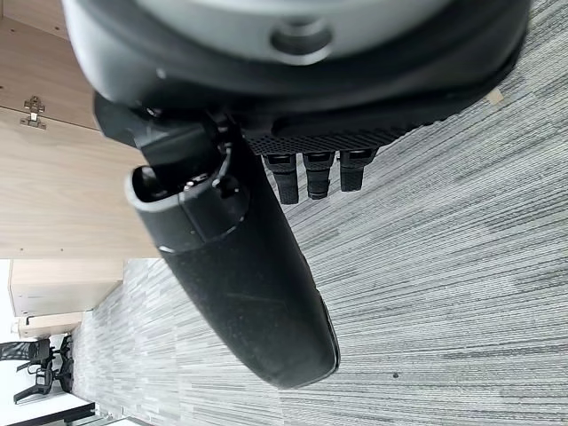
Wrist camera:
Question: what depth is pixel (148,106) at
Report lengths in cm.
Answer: 5.3

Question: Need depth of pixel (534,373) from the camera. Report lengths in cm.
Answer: 45.8

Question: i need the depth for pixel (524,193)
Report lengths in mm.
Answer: 483

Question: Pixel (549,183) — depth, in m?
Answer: 0.458

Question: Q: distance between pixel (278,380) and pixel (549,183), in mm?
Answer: 604

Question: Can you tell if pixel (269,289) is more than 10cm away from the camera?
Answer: Nope.

